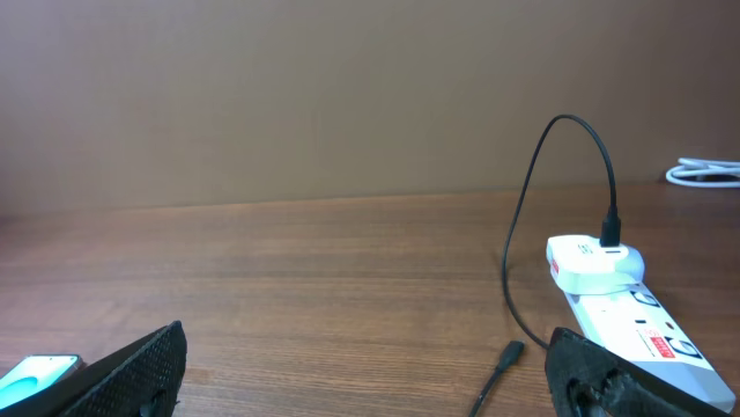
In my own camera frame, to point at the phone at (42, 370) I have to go down.
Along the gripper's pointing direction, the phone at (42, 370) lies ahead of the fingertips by 7.4 inches.
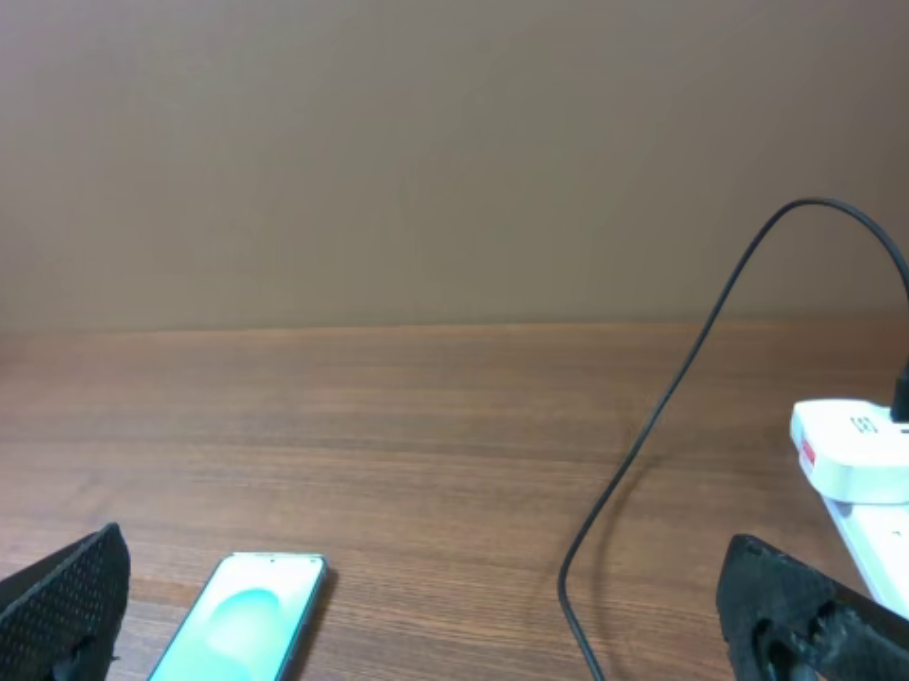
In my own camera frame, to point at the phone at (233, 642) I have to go down.
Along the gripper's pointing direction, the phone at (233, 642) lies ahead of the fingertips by 5.6 inches.
